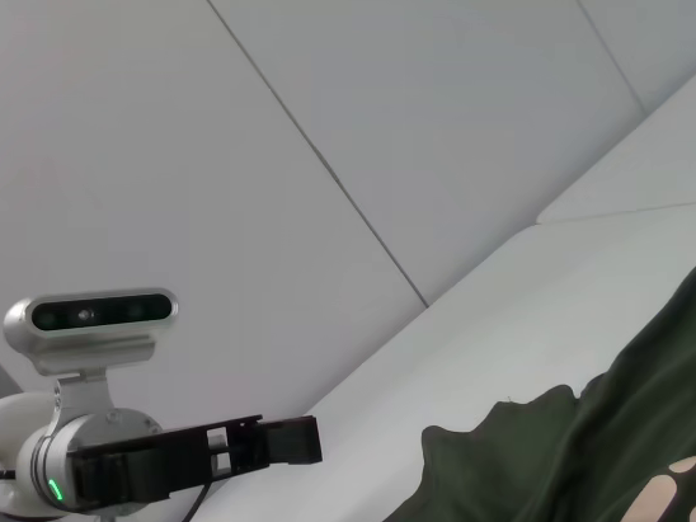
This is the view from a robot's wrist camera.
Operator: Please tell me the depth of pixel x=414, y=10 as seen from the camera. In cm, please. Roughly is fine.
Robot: 94 centimeters.
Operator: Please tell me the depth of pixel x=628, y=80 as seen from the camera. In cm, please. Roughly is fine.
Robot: 102 centimeters.
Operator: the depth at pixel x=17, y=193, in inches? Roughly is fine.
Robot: 32 inches.
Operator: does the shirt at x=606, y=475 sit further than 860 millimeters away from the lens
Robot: No.
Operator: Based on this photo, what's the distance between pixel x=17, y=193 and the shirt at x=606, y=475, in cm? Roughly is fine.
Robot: 66 centimeters.
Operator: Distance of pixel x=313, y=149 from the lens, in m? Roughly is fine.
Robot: 0.91 meters.
